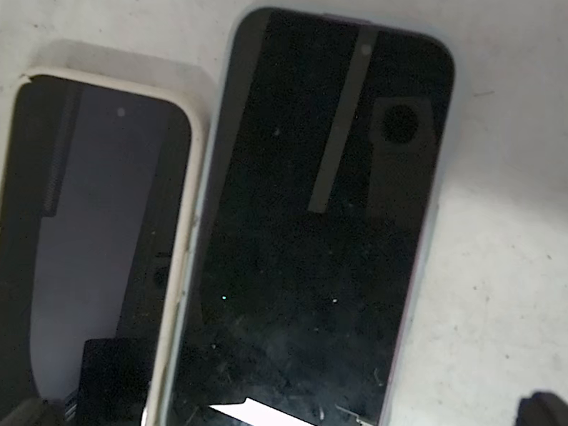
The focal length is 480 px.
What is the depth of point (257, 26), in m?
0.162
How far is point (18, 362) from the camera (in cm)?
18.1
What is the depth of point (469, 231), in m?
0.153
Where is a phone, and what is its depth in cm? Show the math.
Pixel: (329, 132)
Edges: (197, 240), (411, 281)
Apparent size = √((411 - 197)² + (281 - 240)²) = 218 px
Physical size ≈ 7.3 cm
Depth = focal length · physical size / apparent size = 480 · 7.3 / 218 = 16.1 cm
